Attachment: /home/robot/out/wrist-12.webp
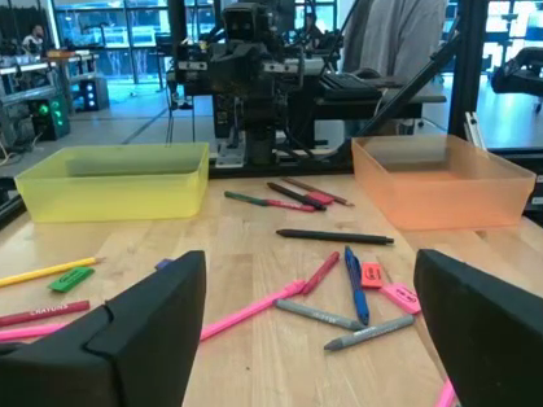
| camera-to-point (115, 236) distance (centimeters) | 55 |
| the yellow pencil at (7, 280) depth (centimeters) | 45 |
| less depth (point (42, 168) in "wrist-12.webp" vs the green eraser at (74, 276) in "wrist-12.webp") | green eraser at (74, 276) in "wrist-12.webp" |
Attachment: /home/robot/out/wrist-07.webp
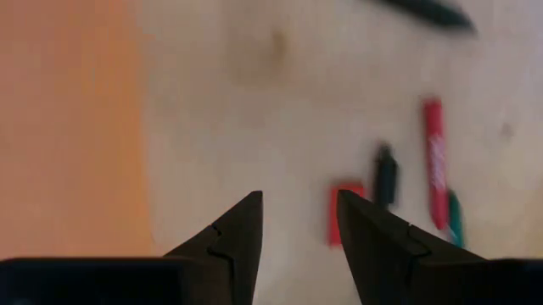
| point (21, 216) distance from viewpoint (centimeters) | 17 |
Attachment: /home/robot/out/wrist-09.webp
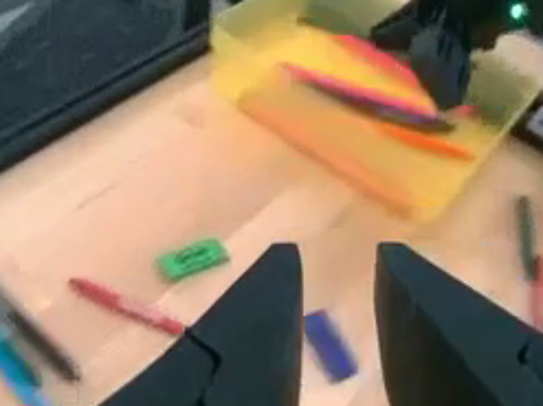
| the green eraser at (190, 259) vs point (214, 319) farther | green eraser at (190, 259) |
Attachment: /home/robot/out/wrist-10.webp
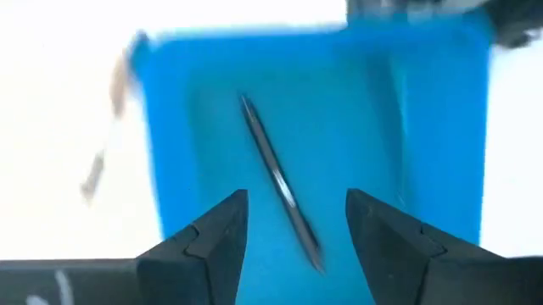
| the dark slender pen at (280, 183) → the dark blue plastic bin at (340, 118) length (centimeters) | 7 |
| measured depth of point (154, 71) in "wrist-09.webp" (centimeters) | 63 |
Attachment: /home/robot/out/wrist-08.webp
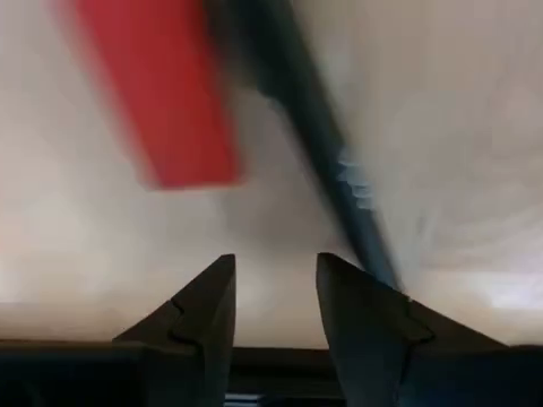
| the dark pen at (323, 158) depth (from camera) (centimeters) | 9 |
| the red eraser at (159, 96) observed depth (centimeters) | 7 |
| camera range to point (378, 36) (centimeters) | 7 |
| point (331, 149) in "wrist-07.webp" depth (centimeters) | 15 |
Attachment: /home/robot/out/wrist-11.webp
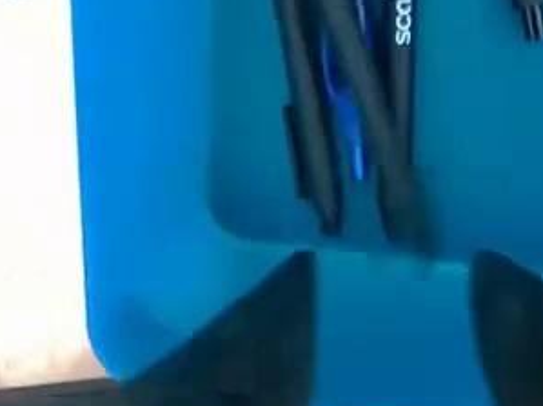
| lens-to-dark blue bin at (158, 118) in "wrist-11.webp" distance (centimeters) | 15 |
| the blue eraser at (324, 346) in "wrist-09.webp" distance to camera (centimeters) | 49 |
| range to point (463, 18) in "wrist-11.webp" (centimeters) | 16 |
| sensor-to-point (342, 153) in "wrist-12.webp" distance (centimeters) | 78 |
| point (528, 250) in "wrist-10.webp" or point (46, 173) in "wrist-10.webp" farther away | point (528, 250) in "wrist-10.webp" |
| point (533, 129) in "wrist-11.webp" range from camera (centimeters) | 17 |
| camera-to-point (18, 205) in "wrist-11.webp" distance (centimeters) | 21 |
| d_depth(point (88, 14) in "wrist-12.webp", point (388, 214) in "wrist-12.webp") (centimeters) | 413 |
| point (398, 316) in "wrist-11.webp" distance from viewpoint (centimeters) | 18 |
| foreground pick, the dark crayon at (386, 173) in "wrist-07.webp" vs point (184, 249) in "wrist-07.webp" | point (184, 249) in "wrist-07.webp" |
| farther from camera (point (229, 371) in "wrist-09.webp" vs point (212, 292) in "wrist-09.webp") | point (212, 292) in "wrist-09.webp" |
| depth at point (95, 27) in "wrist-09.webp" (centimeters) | 113 |
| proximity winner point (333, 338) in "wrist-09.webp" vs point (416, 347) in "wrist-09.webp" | point (416, 347) in "wrist-09.webp" |
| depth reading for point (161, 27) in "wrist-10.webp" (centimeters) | 19 |
